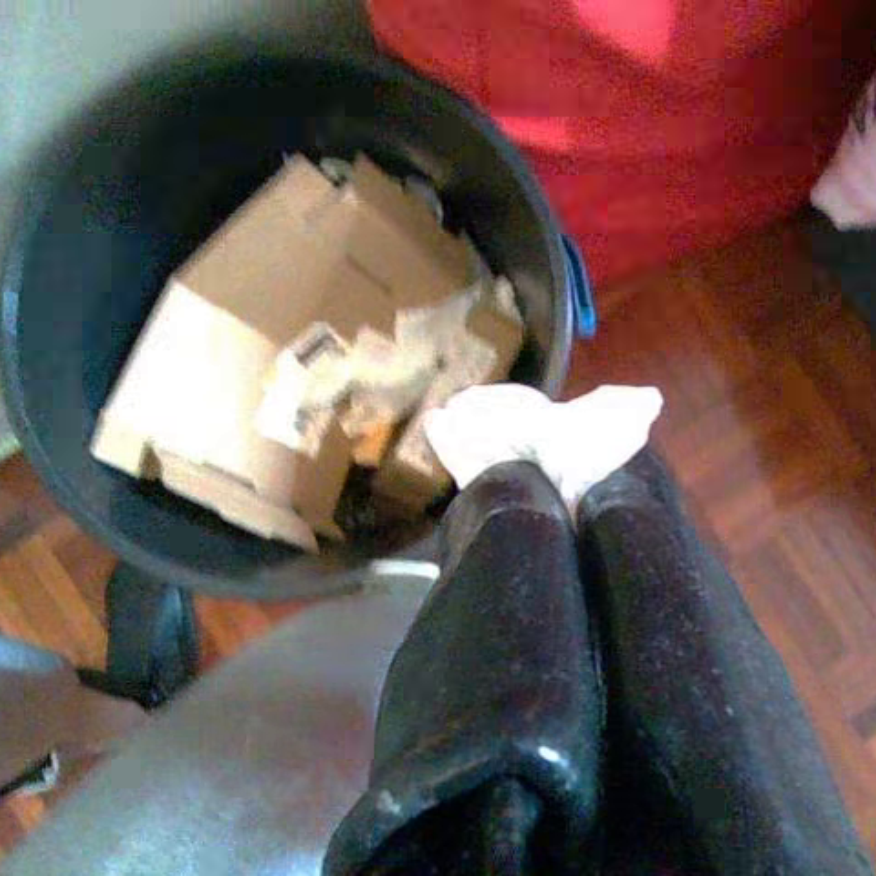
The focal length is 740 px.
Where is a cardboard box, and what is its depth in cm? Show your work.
Location: (312, 250)
Edge pixels: (205, 504), (375, 169)
Span in the image = √((375 − 205)² + (504 − 169)²) = 376 px
True span ≈ 23.3 cm
Depth = focal length × true span / span in the image = 740 × 23.3 / 376 = 45.9 cm
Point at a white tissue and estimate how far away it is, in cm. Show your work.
Location: (579, 438)
Edge pixels: (430, 445), (637, 450)
Span in the image = √((637 − 430)² + (450 − 445)²) = 207 px
True span ≈ 2.6 cm
Depth = focal length × true span / span in the image = 740 × 2.6 / 207 = 9.3 cm
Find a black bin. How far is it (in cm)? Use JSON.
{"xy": [154, 168], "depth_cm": 42.4}
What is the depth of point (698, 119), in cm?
43.3
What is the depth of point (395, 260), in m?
0.476
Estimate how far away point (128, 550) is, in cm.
39.4
